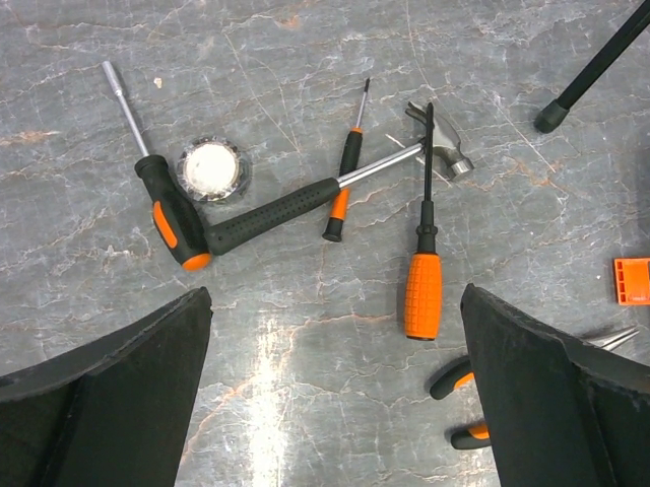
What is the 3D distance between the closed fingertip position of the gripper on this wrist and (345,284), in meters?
0.20

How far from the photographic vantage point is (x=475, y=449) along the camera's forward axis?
32.3cm

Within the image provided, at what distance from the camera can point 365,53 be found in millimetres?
380

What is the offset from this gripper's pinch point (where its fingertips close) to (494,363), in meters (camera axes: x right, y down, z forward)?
(0.042, 0.014, -0.032)

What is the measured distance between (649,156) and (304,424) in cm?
35.8

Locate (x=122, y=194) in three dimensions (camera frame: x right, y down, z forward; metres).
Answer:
(-0.165, -0.040, 0.365)

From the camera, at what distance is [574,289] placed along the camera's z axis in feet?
1.12

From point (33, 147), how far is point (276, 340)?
26.0 cm

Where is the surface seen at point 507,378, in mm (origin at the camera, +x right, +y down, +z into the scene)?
(46, 34, 108)

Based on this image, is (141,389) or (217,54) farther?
(217,54)

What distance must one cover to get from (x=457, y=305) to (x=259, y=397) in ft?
0.55

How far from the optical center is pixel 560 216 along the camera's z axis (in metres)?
0.35

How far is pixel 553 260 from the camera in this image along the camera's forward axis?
1.131 ft

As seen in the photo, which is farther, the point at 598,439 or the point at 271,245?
the point at 271,245

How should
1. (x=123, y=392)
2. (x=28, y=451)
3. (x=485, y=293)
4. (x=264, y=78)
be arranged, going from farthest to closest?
(x=264, y=78)
(x=485, y=293)
(x=123, y=392)
(x=28, y=451)

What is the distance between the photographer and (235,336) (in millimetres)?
342

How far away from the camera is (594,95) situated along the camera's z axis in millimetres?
368

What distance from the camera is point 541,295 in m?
0.34

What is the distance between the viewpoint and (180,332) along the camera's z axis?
0.12 m

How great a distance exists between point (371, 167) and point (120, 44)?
24.7 cm

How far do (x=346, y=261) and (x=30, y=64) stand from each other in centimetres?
32.1

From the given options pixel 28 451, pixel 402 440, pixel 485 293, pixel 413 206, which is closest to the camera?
pixel 28 451

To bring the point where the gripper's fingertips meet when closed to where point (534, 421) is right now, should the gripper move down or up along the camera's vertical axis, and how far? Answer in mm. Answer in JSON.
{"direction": "down", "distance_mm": 20}

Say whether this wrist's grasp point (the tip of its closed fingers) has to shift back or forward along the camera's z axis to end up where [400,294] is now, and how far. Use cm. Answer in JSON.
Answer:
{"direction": "forward", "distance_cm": 19.5}

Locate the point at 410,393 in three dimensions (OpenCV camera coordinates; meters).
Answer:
(0.065, 0.114, 0.331)

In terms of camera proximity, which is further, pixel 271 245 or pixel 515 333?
pixel 271 245

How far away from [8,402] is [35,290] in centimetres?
34.6
